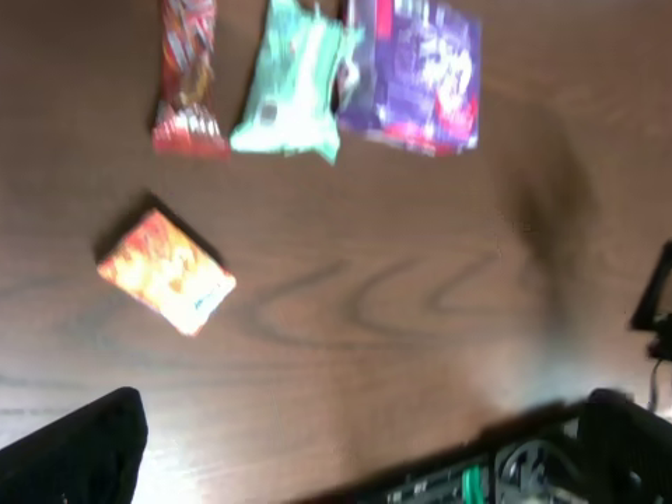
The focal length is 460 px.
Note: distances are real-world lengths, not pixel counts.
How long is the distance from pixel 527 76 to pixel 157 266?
479 mm

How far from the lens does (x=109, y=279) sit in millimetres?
290

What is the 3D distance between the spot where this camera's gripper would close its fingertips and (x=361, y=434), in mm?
344

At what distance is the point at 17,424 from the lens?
0.939 ft

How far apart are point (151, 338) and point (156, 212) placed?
9.1 centimetres

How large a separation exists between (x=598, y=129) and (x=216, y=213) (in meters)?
0.55

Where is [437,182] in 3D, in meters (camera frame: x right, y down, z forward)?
(0.105, -0.071, 0.463)

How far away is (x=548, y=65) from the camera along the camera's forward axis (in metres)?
0.56

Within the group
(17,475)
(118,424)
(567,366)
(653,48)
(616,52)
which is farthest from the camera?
(653,48)

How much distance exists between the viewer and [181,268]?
0.30 metres

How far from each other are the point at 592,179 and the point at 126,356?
60.3cm

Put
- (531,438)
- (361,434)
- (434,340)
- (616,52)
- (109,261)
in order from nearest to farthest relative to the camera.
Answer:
1. (109,261)
2. (361,434)
3. (434,340)
4. (531,438)
5. (616,52)

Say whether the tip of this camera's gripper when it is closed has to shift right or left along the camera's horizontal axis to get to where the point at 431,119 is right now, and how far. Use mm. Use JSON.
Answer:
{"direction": "right", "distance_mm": 78}

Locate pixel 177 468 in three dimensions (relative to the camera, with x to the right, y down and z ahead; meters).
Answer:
(-0.114, 0.156, 0.332)

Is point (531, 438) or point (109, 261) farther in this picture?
point (531, 438)

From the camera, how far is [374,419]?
41.9cm

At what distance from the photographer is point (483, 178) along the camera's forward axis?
0.50 metres

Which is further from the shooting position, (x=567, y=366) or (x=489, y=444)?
(x=567, y=366)

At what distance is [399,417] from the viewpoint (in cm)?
43.4

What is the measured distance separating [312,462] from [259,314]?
138 millimetres

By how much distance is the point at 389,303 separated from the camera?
1.412 ft

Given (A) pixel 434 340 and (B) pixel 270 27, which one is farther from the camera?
(A) pixel 434 340

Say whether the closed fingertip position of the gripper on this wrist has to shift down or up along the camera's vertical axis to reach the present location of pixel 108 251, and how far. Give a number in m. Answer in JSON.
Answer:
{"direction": "up", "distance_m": 0.034}

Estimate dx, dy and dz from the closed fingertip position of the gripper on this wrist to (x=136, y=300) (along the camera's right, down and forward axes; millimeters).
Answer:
(-142, -1, 226)

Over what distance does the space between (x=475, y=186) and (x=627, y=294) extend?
35.5 centimetres

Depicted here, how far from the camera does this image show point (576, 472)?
47.7cm

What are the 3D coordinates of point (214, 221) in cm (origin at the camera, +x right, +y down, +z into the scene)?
(-9.1, -2.3, 34.9)
